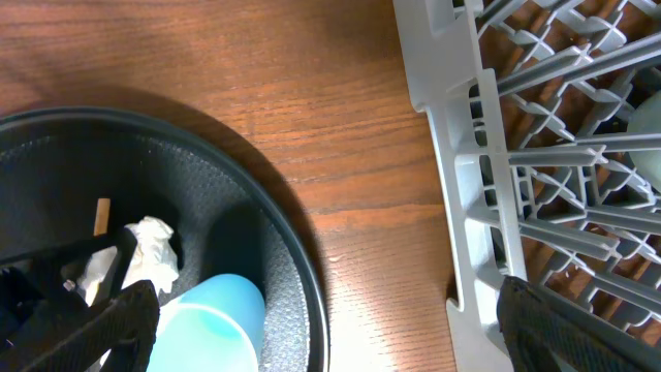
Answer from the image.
i need the depth for point column 172, row 171
[cm] Roughly is fine.
26 cm
Straight-line distance, point column 352, row 166 to point column 159, row 164 in cm? Roughly is fine.
15 cm
Find the depth of point column 370, row 17. [cm] Roughly is fine.
26 cm
